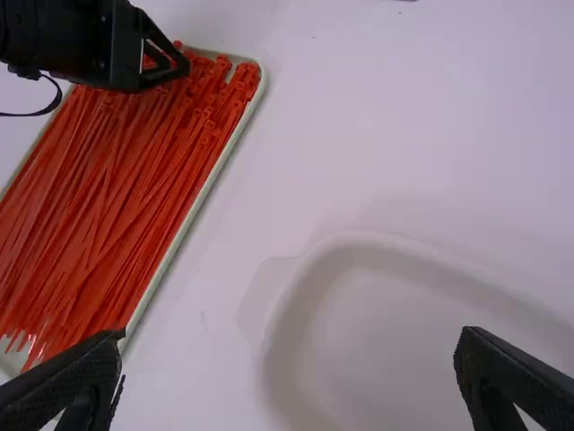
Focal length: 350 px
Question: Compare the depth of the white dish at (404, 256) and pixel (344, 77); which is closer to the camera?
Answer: The white dish at (404, 256).

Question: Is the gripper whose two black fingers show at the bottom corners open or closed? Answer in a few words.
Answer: It is open

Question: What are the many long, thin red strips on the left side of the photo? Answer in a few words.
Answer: Plastic cable ties

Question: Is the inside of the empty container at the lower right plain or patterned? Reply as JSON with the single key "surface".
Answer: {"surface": "plain"}

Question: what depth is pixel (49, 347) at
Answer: 31.7 cm.

